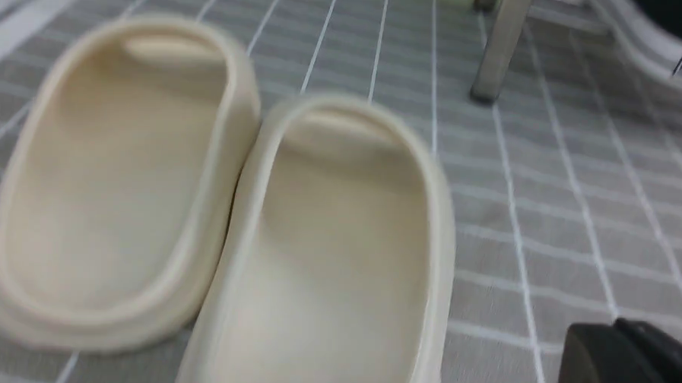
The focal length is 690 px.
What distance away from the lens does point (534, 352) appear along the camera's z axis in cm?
31.3

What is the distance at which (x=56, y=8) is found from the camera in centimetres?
50.0

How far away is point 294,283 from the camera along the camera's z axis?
0.29 m

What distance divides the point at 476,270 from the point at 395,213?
0.237ft

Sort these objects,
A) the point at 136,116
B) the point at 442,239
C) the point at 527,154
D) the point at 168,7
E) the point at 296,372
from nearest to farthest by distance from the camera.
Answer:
1. the point at 296,372
2. the point at 442,239
3. the point at 136,116
4. the point at 527,154
5. the point at 168,7

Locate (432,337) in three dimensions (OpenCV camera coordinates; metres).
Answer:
(0.034, 0.054, 0.255)

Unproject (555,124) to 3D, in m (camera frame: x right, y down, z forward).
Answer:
(0.162, -0.051, 0.521)

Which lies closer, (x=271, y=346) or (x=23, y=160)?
(x=271, y=346)

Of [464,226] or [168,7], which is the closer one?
[464,226]

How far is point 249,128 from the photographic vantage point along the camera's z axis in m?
0.34

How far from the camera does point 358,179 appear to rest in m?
0.32

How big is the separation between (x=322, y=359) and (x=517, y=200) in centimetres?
20.7

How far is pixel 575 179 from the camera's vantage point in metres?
0.46

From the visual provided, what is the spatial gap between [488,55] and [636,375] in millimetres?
435

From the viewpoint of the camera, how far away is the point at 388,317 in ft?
0.92

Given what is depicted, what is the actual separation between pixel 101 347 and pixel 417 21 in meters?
0.47

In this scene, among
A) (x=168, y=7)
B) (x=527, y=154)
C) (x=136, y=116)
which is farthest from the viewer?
(x=168, y=7)

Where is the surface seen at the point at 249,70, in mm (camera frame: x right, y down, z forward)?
(-49, -65, 372)

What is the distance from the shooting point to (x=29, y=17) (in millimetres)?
480

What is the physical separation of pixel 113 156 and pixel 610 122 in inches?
15.21

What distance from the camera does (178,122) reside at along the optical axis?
14.58 inches

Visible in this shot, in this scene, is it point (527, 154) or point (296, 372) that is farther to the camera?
point (527, 154)

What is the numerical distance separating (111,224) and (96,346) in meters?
0.06
